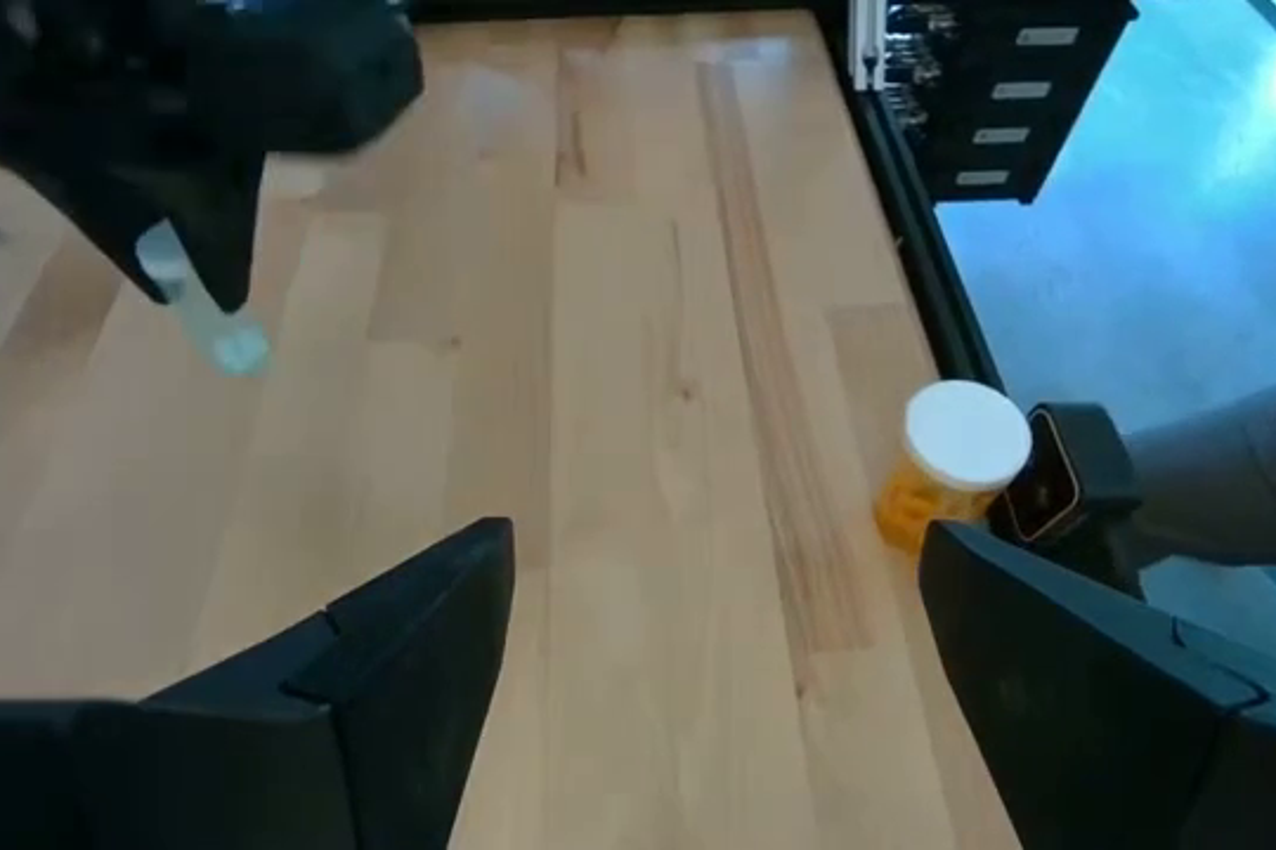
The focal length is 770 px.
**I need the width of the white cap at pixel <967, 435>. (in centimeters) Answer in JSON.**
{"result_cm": 4.6}

